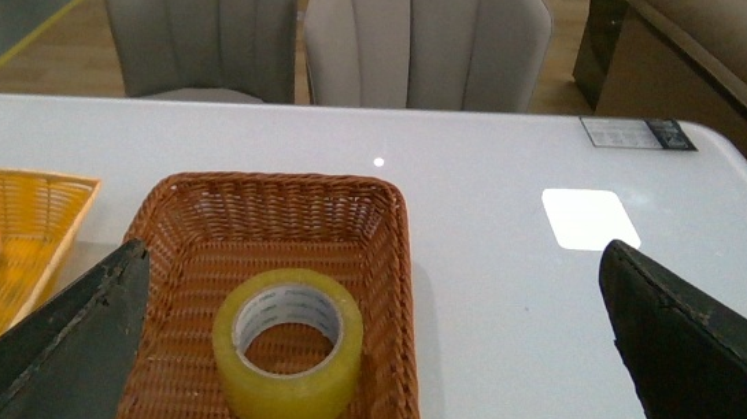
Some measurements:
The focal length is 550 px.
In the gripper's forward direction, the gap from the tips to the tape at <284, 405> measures 15.2 centimetres.
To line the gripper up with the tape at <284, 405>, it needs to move 3.9 centimetres left.
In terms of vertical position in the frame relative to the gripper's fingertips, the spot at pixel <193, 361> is further down.
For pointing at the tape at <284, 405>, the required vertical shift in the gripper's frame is down.
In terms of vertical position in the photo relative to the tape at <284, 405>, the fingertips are further up.
